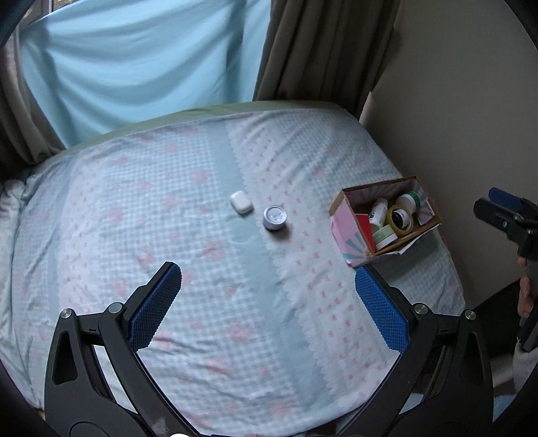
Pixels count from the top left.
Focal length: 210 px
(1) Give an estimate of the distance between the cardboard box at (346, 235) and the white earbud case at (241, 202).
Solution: 26.7 cm
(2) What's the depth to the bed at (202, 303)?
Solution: 37.8 cm
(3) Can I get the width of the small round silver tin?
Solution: 5.4 cm
